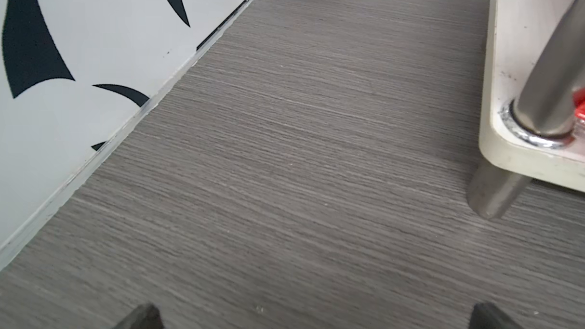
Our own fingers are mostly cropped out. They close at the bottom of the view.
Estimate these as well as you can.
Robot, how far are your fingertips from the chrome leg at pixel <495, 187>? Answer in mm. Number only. 126
